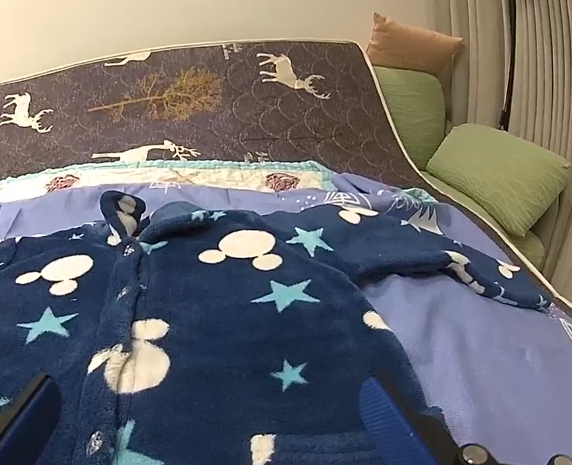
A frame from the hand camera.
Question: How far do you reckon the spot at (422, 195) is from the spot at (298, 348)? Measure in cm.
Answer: 73.3 cm

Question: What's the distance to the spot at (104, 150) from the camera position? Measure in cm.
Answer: 96.8 cm

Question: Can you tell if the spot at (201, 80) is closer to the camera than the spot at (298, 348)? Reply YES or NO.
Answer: NO

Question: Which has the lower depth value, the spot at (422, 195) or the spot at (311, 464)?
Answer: the spot at (311, 464)

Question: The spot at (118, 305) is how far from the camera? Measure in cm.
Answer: 28.0 cm

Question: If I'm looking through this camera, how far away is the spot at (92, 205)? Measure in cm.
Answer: 73.6 cm

